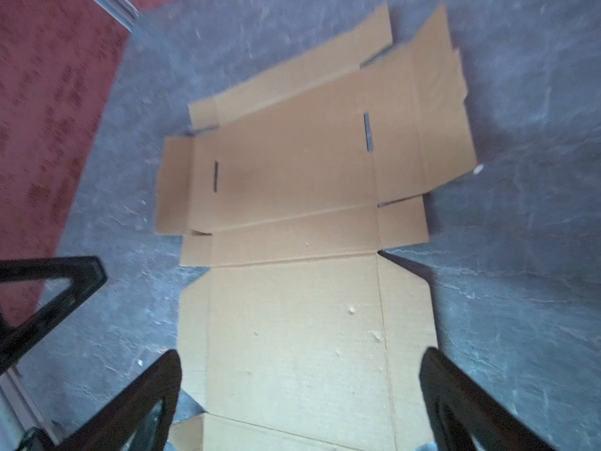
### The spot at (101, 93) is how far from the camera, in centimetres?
56 cm

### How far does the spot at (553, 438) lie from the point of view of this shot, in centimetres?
16 cm

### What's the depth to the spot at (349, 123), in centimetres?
26 cm

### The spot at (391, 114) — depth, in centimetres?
24 cm

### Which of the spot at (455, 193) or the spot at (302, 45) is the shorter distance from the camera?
the spot at (455, 193)

